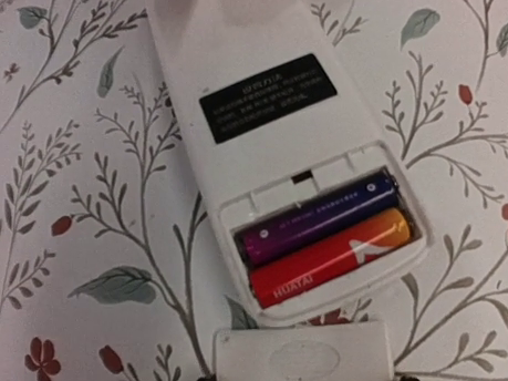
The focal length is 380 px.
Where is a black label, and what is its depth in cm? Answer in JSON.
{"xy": [249, 104], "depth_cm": 10.3}
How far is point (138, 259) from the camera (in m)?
0.109
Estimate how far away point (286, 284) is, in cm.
9.1
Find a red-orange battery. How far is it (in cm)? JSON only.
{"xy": [372, 238], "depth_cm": 9.4}
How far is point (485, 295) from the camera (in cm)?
10.4
